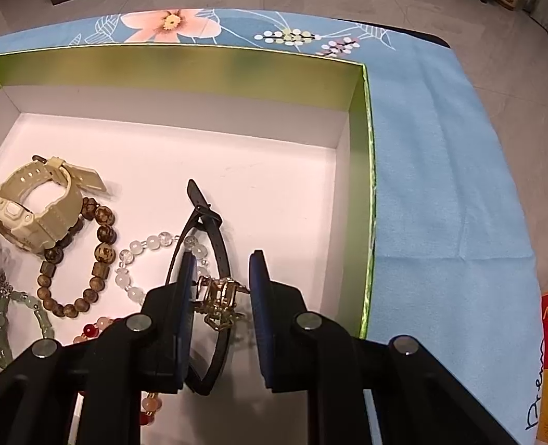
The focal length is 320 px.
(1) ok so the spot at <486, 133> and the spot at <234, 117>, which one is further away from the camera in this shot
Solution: The spot at <486, 133>.
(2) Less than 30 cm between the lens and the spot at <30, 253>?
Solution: Yes.
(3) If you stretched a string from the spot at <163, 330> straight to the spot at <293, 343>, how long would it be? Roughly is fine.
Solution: 3 cm.
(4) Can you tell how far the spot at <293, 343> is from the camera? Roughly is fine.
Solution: 8 cm.
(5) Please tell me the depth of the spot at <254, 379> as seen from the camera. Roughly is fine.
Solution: 15 cm.
